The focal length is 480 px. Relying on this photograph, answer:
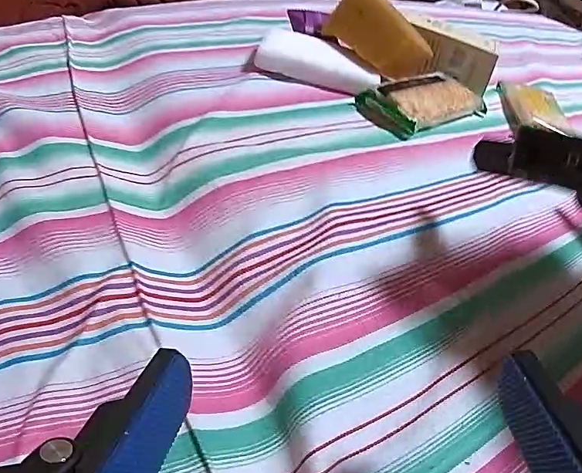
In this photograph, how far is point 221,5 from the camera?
0.47 metres

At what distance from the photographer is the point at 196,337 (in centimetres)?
18.0

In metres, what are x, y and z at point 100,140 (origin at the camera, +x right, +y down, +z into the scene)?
(-0.115, -0.056, 0.264)

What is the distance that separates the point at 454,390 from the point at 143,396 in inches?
4.84

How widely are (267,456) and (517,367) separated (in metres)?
0.09

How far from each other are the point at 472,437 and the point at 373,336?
5.7 centimetres

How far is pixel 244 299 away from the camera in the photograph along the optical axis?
19.7cm

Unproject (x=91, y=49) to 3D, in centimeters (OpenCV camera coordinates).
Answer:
(-17.6, -15.8, 36.2)

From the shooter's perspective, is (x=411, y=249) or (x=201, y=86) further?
(x=201, y=86)

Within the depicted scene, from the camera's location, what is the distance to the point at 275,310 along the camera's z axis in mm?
192

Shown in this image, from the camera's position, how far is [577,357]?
187mm

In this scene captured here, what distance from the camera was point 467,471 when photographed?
0.480 ft

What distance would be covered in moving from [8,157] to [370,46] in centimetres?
26.7

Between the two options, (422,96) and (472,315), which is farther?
(422,96)

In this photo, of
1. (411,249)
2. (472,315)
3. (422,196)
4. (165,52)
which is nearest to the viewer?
(472,315)

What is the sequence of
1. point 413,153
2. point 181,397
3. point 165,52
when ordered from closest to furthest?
point 181,397, point 413,153, point 165,52

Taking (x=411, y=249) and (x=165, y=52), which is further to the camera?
(x=165, y=52)

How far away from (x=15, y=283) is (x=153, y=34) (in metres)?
0.28

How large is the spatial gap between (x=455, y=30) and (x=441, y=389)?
1.094 ft

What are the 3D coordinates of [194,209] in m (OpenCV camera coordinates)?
(-0.049, -0.013, 0.235)

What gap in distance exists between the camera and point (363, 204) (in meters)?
0.25

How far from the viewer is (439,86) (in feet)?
1.12

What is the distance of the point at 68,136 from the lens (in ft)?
0.83
